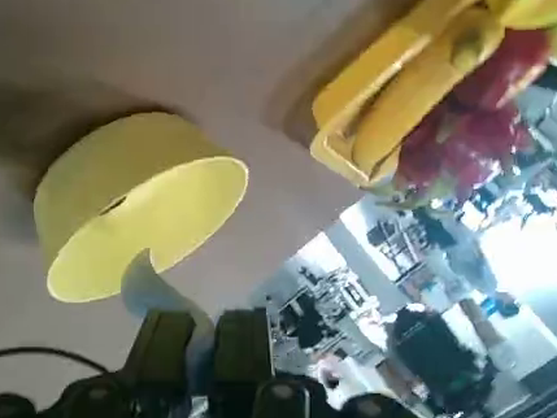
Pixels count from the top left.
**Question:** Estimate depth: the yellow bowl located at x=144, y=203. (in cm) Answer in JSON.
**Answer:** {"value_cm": 31.9}

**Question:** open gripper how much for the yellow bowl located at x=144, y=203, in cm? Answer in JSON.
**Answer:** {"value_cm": 10.0}

